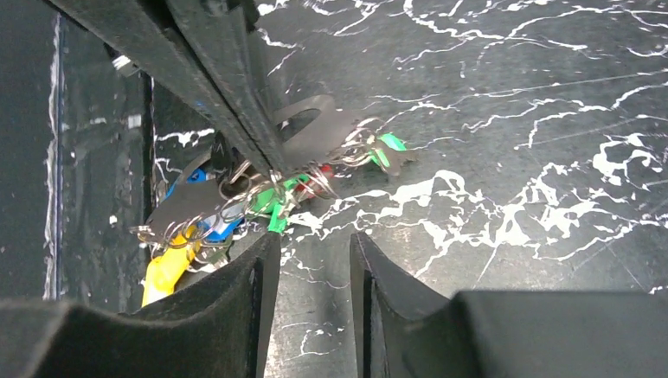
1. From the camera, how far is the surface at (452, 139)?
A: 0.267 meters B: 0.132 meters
A
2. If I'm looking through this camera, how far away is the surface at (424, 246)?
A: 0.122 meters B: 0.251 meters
B
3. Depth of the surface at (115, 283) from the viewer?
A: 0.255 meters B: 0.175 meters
A
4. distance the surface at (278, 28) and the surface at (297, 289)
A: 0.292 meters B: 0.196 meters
B
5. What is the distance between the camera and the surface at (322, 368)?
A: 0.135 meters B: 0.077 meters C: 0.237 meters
C
